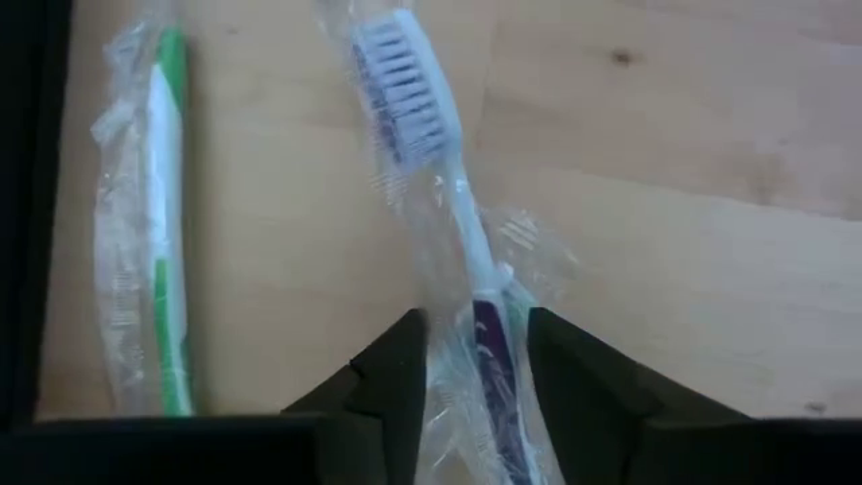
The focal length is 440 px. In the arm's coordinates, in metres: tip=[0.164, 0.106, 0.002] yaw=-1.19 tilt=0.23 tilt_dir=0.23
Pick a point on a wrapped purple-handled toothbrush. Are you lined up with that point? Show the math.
Wrapped purple-handled toothbrush: pixel (463, 256)
Where the gripper would land: (474, 321)
Error right in the picture ~ -0.002 m
Error up in the picture ~ 0.015 m
Picture right, in the arm's axes = (cos(yaw), sin(yaw)) = (cos(-1.19), sin(-1.19)) = (0.372, -0.928)
Picture up, in the arm's axes = (-sin(yaw), cos(yaw)) = (0.928, 0.372)
Move = error right * picture right + error up * picture up = -0.002 * (0.372, -0.928) + 0.015 * (0.928, 0.372) = (0.013, 0.007) m
Goal = tip + move = (0.164, 0.106) + (0.013, 0.007) = (0.177, 0.113) m
Distance to move = sqrt(0.013**2 + 0.007**2) = 0.015 m
Lined up (within 0.02 m)? 0.015 < 0.02, so yes
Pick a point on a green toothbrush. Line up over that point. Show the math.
Green toothbrush: pixel (166, 231)
Where the gripper would land: (474, 321)
Error right in the picture ~ -0.079 m
Error up in the picture ~ 0.022 m
Picture right, in the arm's axes = (cos(yaw), sin(yaw)) = (cos(-1.19), sin(-1.19)) = (0.372, -0.928)
Picture up, in the arm's axes = (-sin(yaw), cos(yaw)) = (0.928, 0.372)
Move = error right * picture right + error up * picture up = -0.079 * (0.372, -0.928) + 0.022 * (0.928, 0.372) = (-0.009, 0.081) m
Goal = tip + move = (0.164, 0.106) + (-0.009, 0.081) = (0.155, 0.187) m
Distance to move = sqrt((-0.009)**2 + 0.081**2) = 0.081 m
Lined up to begin with (within 0.02 m)? 0.081 >= 0.02, so no
